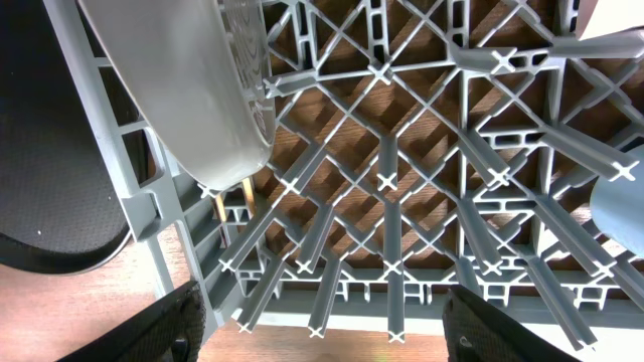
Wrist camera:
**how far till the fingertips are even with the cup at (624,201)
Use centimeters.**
9.7 cm.

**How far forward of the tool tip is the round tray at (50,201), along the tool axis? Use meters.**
0.241 m.

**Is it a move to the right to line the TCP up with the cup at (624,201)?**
Yes.

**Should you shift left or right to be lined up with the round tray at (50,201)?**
Left.

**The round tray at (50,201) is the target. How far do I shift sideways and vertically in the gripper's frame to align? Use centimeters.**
Left by 29.8 cm, down by 9.8 cm.

